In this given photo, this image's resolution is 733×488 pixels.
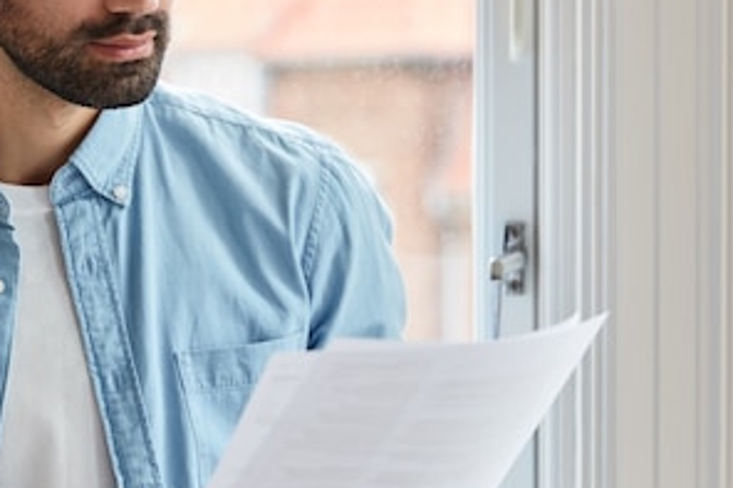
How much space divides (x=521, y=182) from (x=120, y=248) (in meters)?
0.34

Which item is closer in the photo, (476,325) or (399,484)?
(399,484)

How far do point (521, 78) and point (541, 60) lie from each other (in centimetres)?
3

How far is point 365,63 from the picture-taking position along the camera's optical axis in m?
1.54

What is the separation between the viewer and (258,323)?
1373 millimetres

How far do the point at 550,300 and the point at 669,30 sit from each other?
0.77 feet

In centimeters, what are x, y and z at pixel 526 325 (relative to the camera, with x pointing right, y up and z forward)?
(13, -7, 140)

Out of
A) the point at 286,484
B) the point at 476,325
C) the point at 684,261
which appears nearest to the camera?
the point at 286,484

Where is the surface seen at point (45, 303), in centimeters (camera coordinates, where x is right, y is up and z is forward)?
(-27, -5, 138)

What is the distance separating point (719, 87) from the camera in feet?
4.02

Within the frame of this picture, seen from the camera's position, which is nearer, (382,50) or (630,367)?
(630,367)

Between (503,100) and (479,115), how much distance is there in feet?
0.13

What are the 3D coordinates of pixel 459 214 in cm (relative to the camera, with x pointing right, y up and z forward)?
(8, 3, 150)

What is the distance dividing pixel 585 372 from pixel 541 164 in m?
0.18

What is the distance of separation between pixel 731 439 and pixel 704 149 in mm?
214

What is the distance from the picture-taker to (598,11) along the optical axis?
1275 millimetres

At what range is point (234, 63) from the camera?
1631mm

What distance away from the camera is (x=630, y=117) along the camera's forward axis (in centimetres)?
125

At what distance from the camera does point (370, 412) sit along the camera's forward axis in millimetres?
996

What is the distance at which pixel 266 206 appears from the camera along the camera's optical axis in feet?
4.58

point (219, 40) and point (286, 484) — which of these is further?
point (219, 40)

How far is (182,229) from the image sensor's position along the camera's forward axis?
1.40m

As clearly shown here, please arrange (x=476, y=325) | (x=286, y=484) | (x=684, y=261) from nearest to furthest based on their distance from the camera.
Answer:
(x=286, y=484)
(x=684, y=261)
(x=476, y=325)
